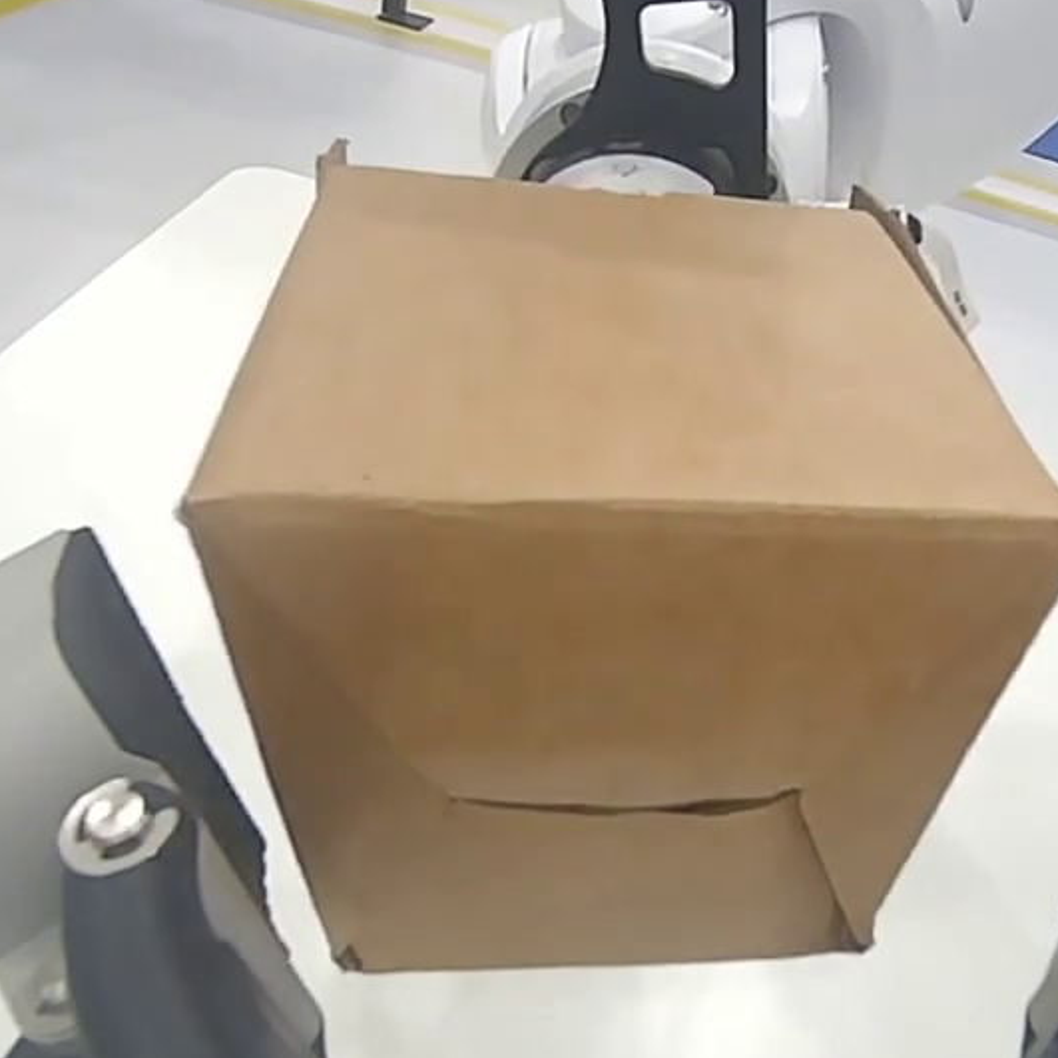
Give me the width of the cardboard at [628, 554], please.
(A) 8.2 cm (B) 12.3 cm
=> (A)
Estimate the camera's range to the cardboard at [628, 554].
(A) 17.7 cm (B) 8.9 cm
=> (B)
